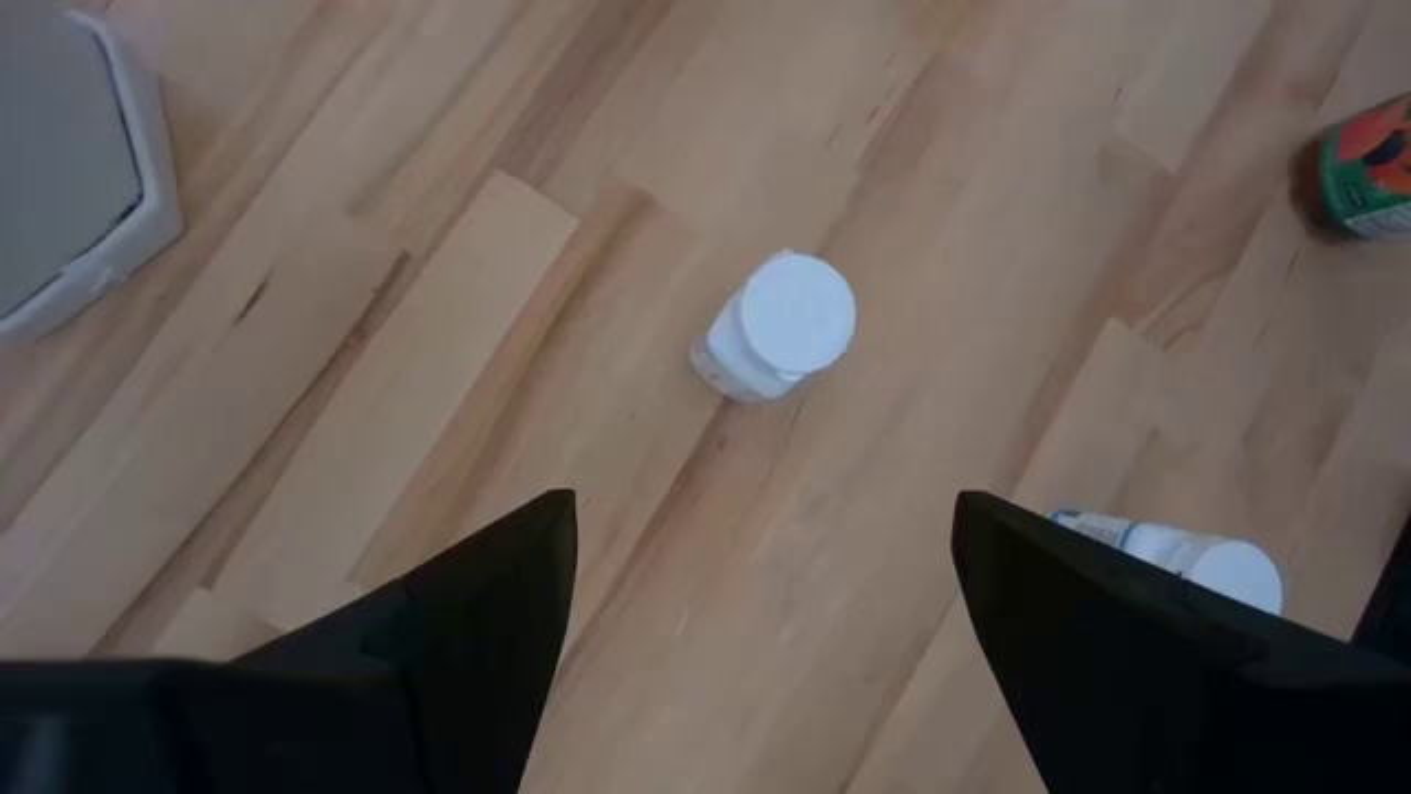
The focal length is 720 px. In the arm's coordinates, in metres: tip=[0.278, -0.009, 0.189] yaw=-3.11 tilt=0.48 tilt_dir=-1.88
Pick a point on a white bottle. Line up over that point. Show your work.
White bottle: at (777, 340)
Spot straight below the gripper: (656, 496)
Offset right in the picture ~ 0.031 m
Offset up in the picture ~ 0.052 m
Picture right, in the arm's axes = (cos(yaw), sin(yaw)) = (cos(-3.11), sin(-3.11)) = (-1.000, -0.032)
Picture up, in the arm's axes = (-sin(yaw), cos(yaw)) = (0.032, -1.000)
Move = offset right * picture right + offset up * picture up = 0.031 * (-1.000, -0.032) + 0.052 * (0.032, -1.000) = (-0.029, -0.053) m
New position = tip + move = (0.278, -0.009) + (-0.029, -0.053) = (0.249, -0.062) m
Length of the move = sqrt((-0.029)**2 + (-0.053)**2) = 0.060 m
Lined up already (within 0.02 m)? 0.060 >= 0.02, so no
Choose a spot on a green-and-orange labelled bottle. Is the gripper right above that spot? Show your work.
Green-and-orange labelled bottle: at (1350, 184)
Spot straight below the gripper: (656, 496)
Offset right in the picture ~ 0.322 m
Offset up in the picture ~ 0.144 m
Picture right, in the arm's axes = (cos(yaw), sin(yaw)) = (cos(-3.11), sin(-3.11)) = (-1.000, -0.032)
Picture up, in the arm's axes = (-sin(yaw), cos(yaw)) = (0.032, -1.000)
Move = offset right * picture right + offset up * picture up = 0.322 * (-1.000, -0.032) + 0.144 * (0.032, -1.000) = (-0.317, -0.154) m
New position = tip + move = (0.278, -0.009) + (-0.317, -0.154) = (-0.039, -0.163) m
Length of the move = sqrt((-0.317)**2 + (-0.154)**2) = 0.352 m
Lined up (within 0.02 m)? 0.352 >= 0.02, so no
